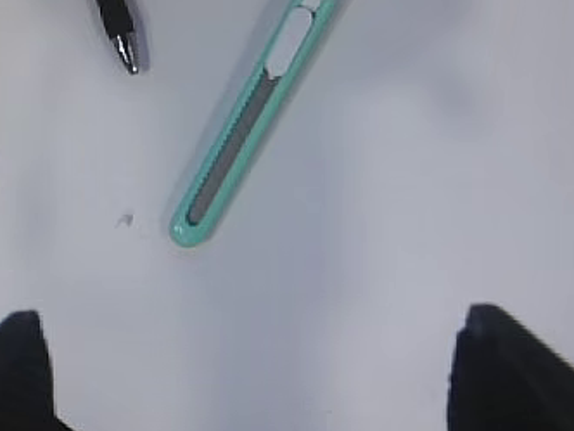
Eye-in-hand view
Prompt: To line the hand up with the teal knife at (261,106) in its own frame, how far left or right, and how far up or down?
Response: You'd move 10 mm right and 47 mm down.

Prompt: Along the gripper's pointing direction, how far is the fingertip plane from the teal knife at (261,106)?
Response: Approximately 211 mm.

